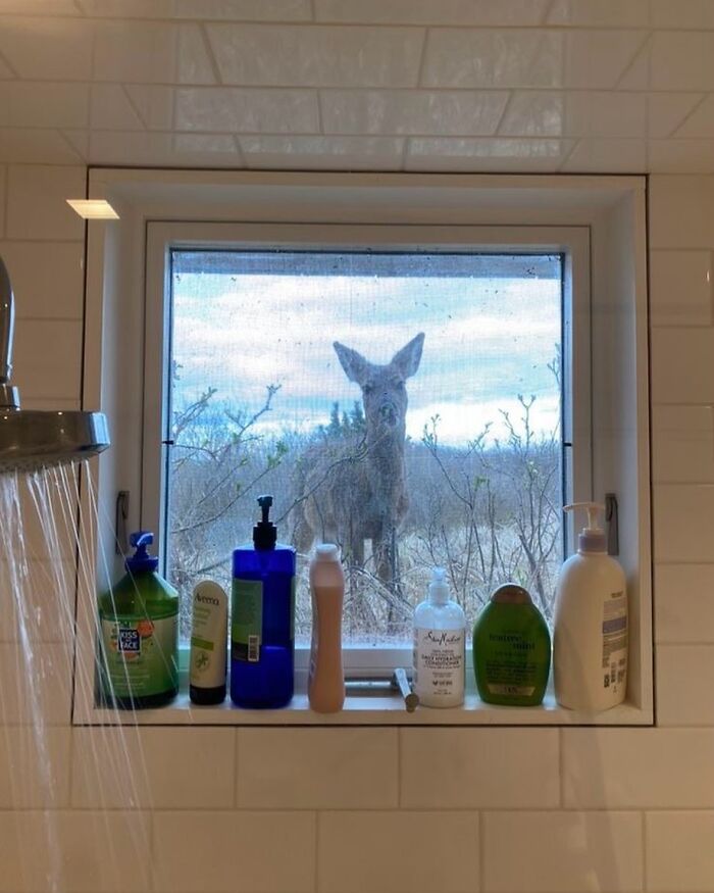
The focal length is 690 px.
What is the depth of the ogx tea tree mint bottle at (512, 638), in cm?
93.8
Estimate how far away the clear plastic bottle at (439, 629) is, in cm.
93.9
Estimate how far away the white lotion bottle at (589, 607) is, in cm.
92.1
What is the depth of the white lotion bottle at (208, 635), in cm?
92.9
